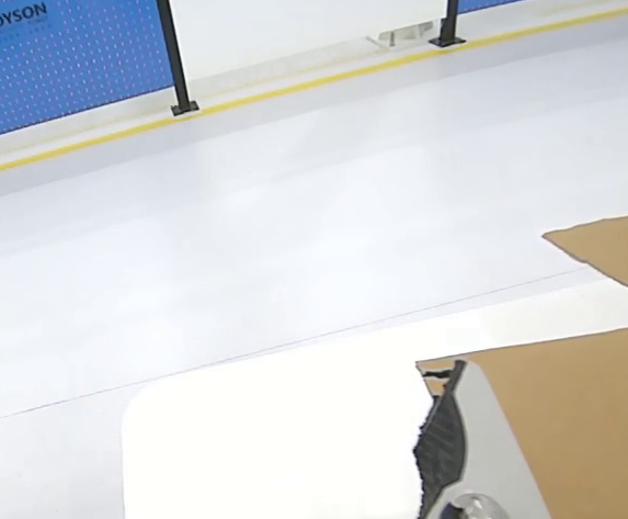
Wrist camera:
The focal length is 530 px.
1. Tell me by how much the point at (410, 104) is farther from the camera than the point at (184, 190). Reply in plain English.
The front-to-back separation from the point at (184, 190) back to the point at (410, 104) is 47 cm.
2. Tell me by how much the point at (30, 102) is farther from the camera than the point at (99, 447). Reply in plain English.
The front-to-back separation from the point at (99, 447) back to the point at (30, 102) is 136 cm.
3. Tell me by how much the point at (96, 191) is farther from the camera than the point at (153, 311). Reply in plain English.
The front-to-back separation from the point at (153, 311) back to the point at (96, 191) is 64 cm.
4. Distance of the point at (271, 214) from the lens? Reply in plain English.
The point at (271, 214) appears at a camera distance of 194 cm.
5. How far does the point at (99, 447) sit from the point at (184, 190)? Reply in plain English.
Measured in 3D, the distance from the point at (184, 190) to the point at (99, 447) is 121 cm.
